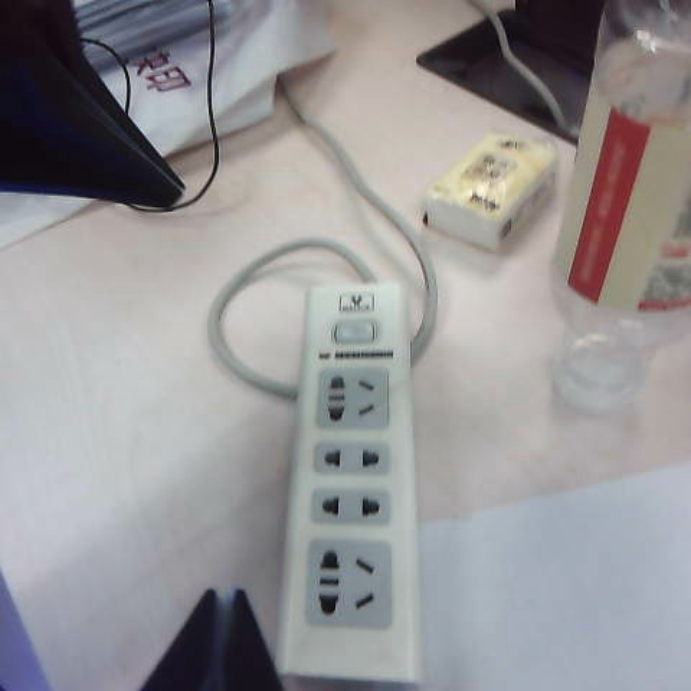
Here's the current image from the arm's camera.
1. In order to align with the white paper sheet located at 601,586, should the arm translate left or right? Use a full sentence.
The white paper sheet located at 601,586 is positioned to the gripper's right.
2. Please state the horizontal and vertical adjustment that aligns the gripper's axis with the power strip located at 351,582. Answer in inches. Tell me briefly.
Shift 1.3in right and 5.6in down.
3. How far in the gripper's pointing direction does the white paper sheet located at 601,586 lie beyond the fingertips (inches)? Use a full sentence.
The axial distance from the jaws to the white paper sheet located at 601,586 is 5.1in.
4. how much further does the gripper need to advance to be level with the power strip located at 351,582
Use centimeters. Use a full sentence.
In the pointing direction, the distance still to close between the jaws and the power strip located at 351,582 is 11.6cm.
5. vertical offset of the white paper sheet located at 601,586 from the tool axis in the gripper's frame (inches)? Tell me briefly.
It's 6.2in down in the gripper's frame.
